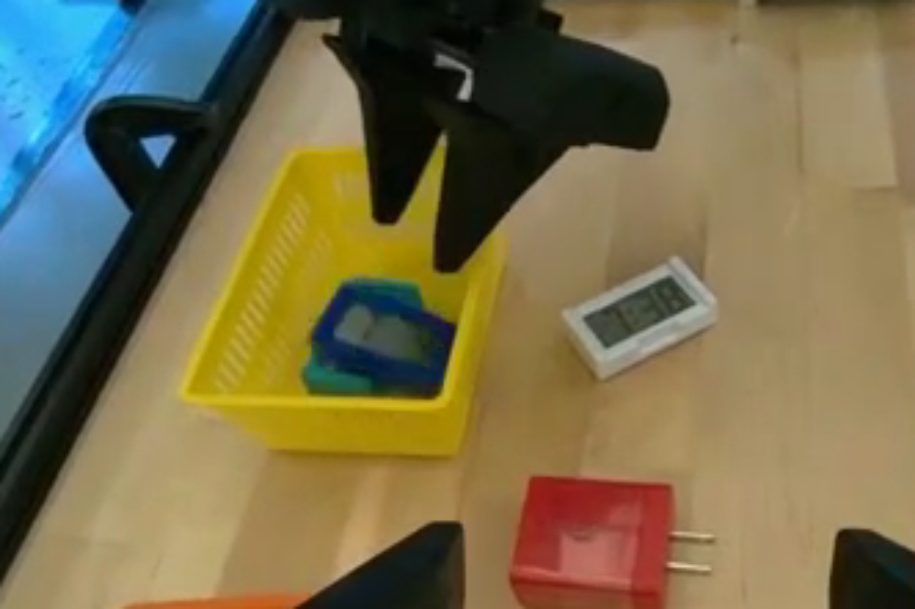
- How much space is there between your fingertips and the red plug block, in mm? Reply in plain English.
- From the end effector fingertips to the red plug block it is 216 millimetres.
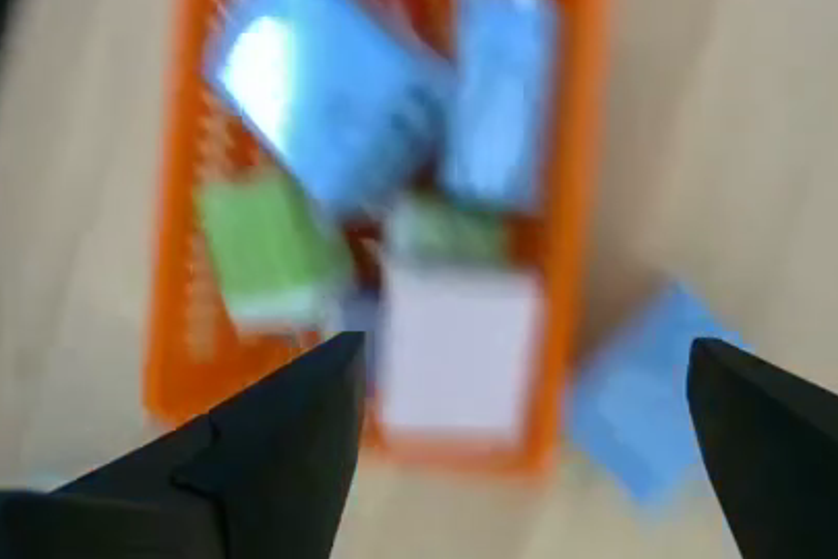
- How much space is there between your fingertips and the stray lilac block, in mm? Reply in plain English.
- From the end effector fingertips to the stray lilac block it is 96 millimetres.
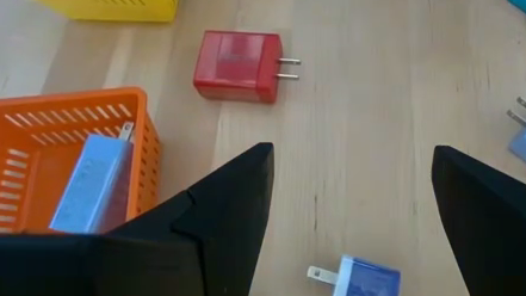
- How much space is there between your fingertips and the orange bin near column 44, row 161, in mm? Reply in plain English.
- From the end effector fingertips to the orange bin it is 256 millimetres.
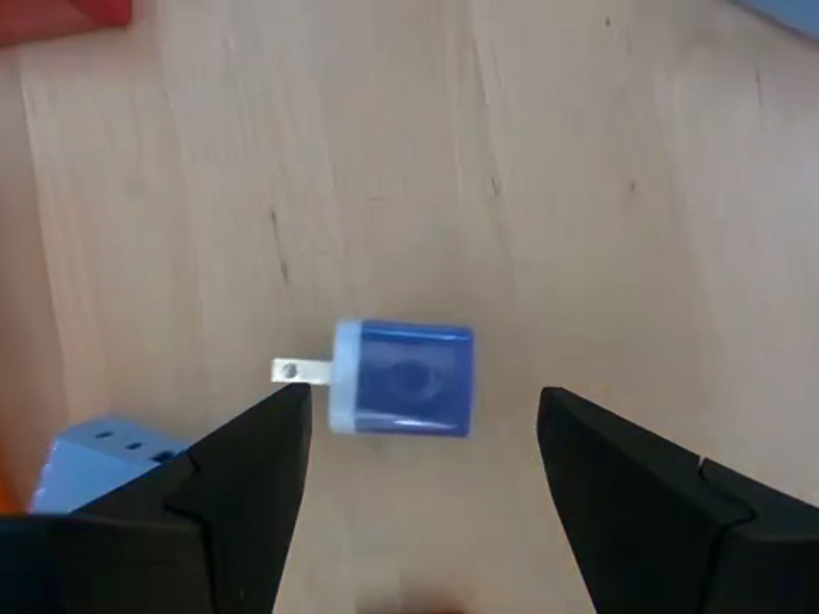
- How much space is there between your fingertips and the blue plug, in mm? Reply in plain English.
- From the end effector fingertips to the blue plug it is 23 millimetres.
